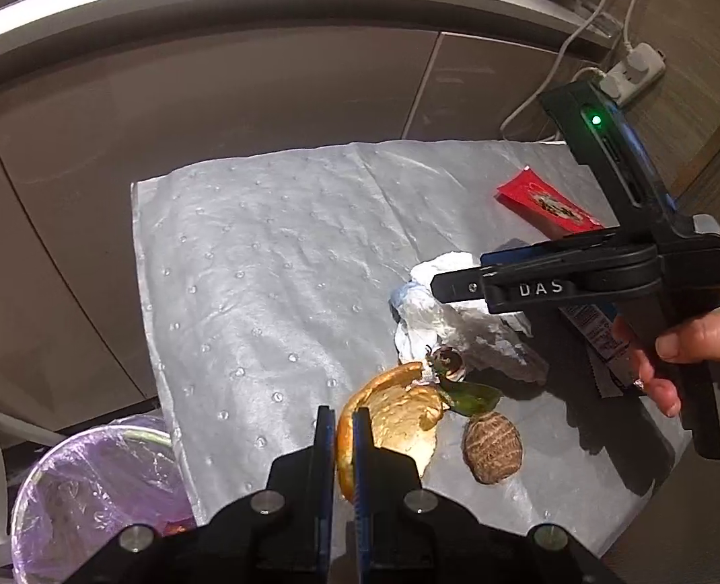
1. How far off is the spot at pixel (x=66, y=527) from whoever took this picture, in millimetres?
299 mm
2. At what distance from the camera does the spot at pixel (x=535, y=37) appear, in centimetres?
44.1 cm
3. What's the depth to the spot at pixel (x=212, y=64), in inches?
12.0 in
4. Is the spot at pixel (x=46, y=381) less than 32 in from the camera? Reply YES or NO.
YES
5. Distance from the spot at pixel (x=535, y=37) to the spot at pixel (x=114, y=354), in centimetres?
78.7 cm
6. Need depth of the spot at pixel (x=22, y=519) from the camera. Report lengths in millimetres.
256 mm
